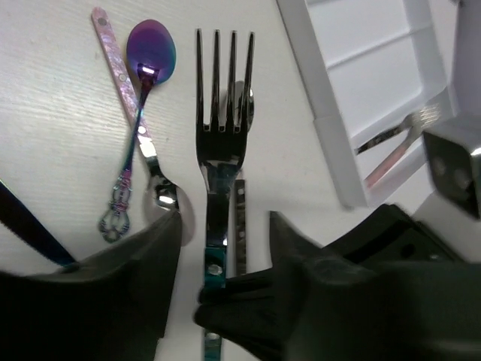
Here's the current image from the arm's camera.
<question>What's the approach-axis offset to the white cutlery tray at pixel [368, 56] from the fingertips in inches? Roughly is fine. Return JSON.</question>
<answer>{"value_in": 13}</answer>
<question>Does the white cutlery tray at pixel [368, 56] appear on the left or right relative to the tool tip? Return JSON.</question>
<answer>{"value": "right"}</answer>
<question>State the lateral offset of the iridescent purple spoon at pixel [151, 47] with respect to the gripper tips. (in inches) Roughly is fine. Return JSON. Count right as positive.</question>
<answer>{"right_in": -3}</answer>
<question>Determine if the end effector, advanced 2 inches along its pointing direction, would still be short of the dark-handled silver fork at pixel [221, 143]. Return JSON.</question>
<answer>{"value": false}</answer>
